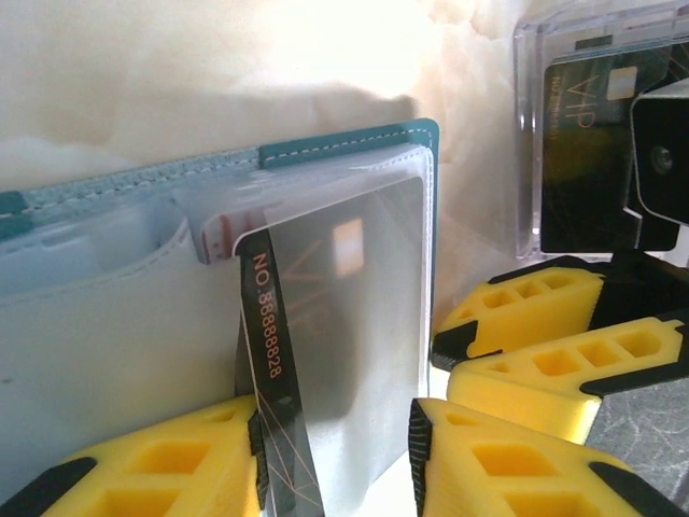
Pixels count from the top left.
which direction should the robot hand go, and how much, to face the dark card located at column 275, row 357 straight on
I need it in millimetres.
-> Left 13 millimetres, up 20 millimetres.
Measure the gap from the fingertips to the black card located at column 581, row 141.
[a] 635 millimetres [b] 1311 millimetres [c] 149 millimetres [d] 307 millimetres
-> [c]
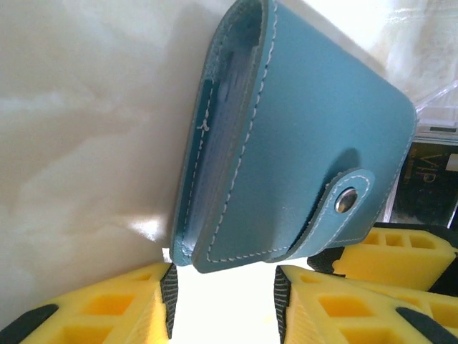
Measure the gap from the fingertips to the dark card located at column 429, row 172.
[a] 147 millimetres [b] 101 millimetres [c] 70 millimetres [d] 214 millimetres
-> [a]
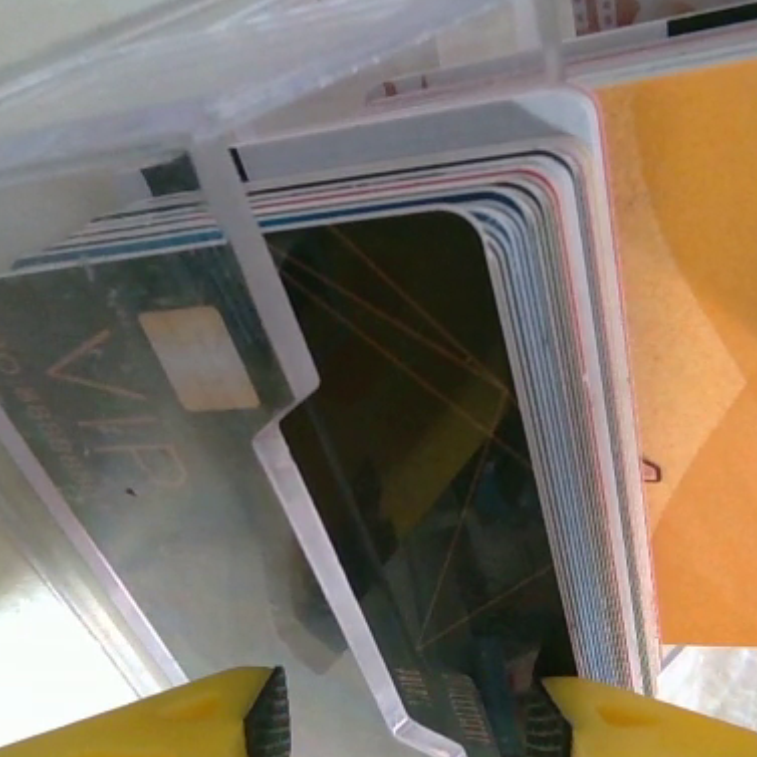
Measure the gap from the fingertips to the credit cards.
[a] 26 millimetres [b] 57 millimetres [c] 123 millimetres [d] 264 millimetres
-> [b]
